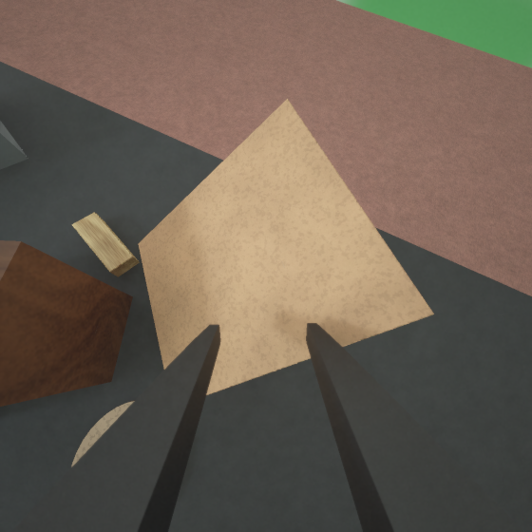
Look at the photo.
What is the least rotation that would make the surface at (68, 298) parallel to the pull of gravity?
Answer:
about 0°
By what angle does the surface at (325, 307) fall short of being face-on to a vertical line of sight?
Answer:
about 38°
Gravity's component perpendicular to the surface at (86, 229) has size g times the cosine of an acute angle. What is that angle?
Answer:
about 0°
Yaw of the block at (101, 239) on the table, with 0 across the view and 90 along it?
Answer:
about 45°
